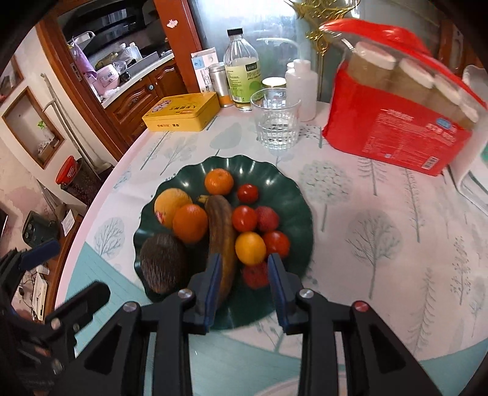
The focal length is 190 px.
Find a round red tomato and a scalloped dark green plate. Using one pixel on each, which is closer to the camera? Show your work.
Round red tomato: at (244, 218), depth ≈ 20.3 cm
Scalloped dark green plate: at (292, 195), depth ≈ 23.6 cm
Compare the depths: 20.3 < 23.6
Answer: round red tomato
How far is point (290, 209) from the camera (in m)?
0.231
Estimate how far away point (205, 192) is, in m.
0.275
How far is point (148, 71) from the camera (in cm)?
95.7
